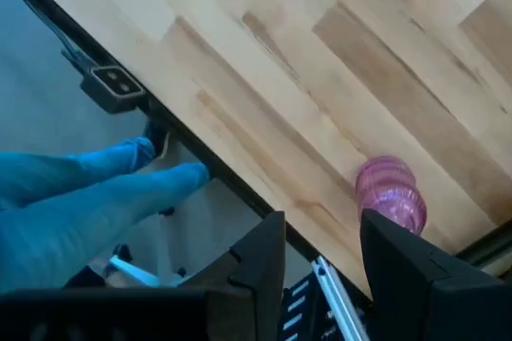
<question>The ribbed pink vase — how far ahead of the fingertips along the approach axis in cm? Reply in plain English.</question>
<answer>Along the tool axis, the ribbed pink vase sits beyond the tool tip by 16.2 cm.</answer>
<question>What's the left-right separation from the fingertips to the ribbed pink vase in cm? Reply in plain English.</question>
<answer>The TCP must translate sideways to align with the ribbed pink vase, by 7.3 cm right.</answer>
